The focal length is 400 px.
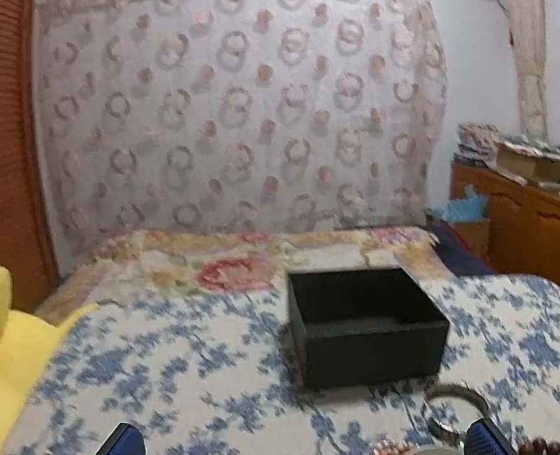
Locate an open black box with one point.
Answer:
(367, 326)

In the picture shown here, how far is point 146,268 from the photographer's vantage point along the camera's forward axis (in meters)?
1.263

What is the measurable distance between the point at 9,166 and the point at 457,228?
6.454 feet

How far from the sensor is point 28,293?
105.6cm

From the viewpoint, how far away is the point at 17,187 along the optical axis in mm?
1043

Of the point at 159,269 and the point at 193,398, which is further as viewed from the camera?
the point at 159,269

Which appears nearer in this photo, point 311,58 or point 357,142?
point 311,58

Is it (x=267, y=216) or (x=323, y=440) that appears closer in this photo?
(x=323, y=440)

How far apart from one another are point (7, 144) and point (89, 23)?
127.8cm

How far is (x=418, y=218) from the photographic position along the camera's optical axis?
2366 millimetres

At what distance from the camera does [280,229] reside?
2.317 m

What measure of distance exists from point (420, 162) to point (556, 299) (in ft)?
6.334

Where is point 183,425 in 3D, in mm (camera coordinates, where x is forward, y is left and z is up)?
(275, 79, -151)

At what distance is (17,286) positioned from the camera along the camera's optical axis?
989 millimetres

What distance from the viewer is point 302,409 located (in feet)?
0.957

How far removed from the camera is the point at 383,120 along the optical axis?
2.187m

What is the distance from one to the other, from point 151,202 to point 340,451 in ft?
6.889

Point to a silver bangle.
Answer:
(455, 405)

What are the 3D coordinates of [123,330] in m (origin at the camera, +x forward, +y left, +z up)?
(0.419, 0.182, -0.110)
